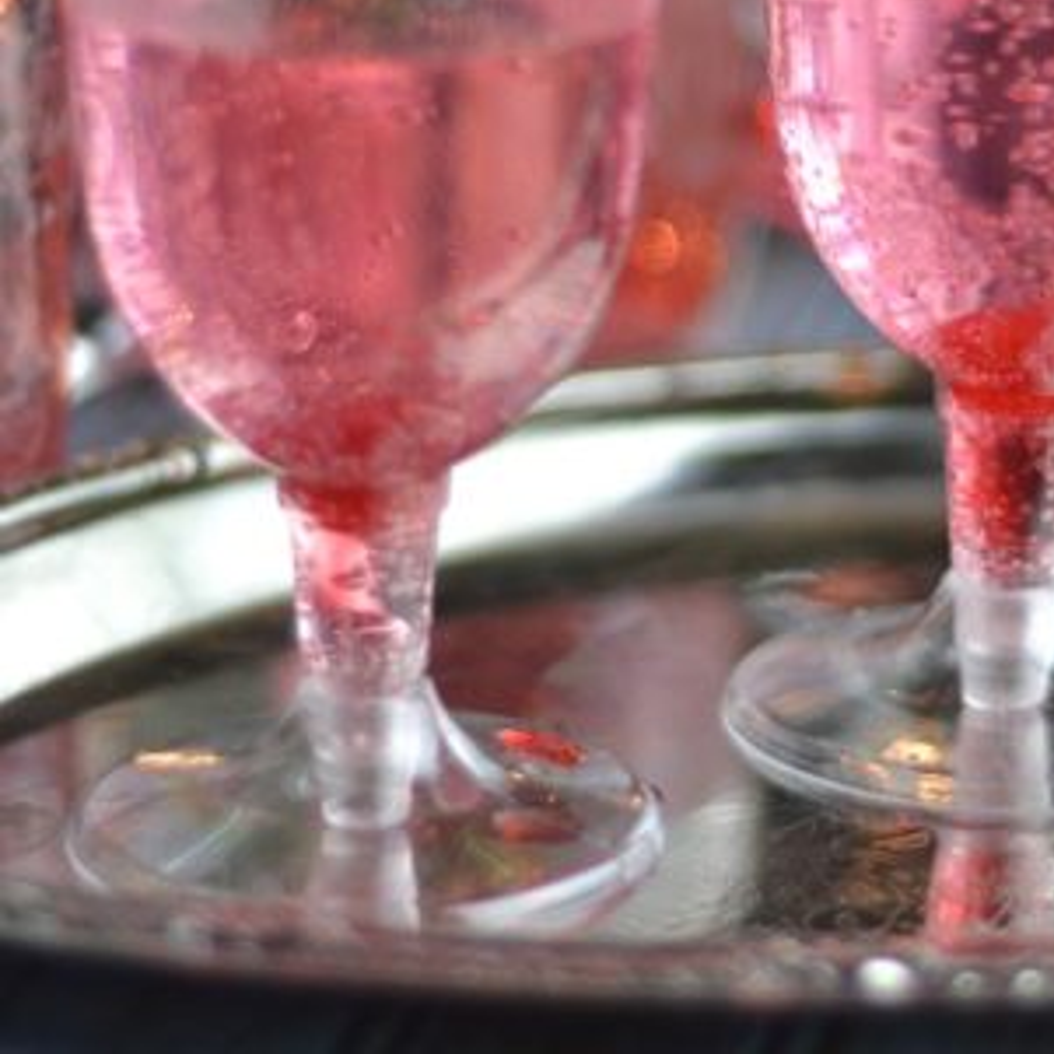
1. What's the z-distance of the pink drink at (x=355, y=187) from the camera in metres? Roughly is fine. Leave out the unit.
0.65
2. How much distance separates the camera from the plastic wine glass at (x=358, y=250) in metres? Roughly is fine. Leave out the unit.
0.66
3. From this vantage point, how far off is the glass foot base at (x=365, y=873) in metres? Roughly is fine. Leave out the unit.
0.67
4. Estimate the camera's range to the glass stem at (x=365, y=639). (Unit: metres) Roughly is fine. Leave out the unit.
0.68
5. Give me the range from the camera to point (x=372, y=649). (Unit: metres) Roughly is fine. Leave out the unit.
0.68
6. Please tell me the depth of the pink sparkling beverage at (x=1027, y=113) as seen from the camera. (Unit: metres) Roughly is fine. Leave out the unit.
0.67
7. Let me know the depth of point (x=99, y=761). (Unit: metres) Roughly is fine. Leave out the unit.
0.71
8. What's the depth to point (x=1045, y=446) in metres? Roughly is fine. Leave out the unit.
0.72
